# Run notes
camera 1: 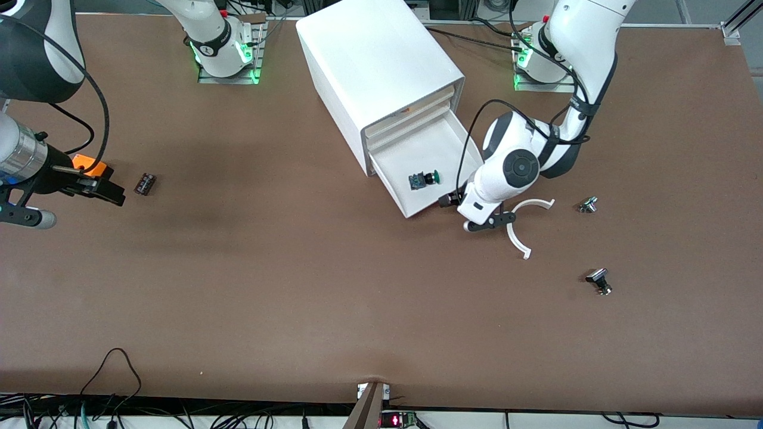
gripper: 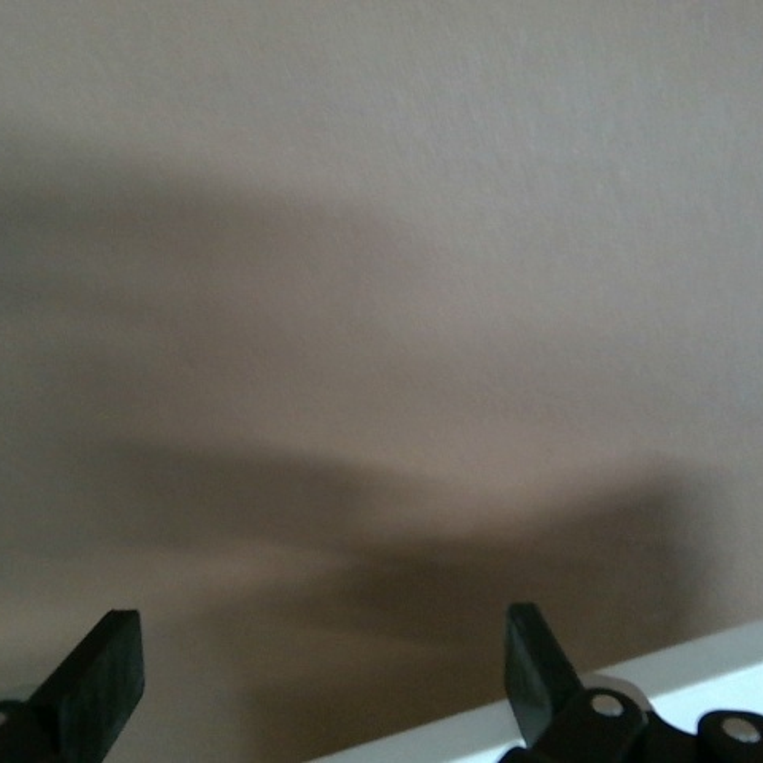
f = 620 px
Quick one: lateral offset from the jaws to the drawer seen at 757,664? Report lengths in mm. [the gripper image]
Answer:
Should be 95 mm to the right.
